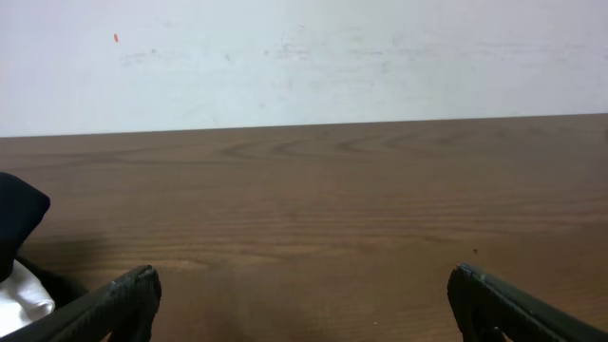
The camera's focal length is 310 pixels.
how far to strafe and how far to raise or lower to aim at the white garment seen at (26,300)
(in inches) 6.9 in to the left, then 3.4 in down.
How deep is the white garment seen at (26,300) relative to the fingertips, in the gripper's pointing direction (inches)? Approx. 2.6 in.
Give the horizontal offset in the image from the fingertips to the black cloth seen at (24,202). (in inches) 7.7 in to the left.
how far do I still have to push forward to be even with the black cloth seen at (24,202)
(in inches) Approx. 4.3 in.
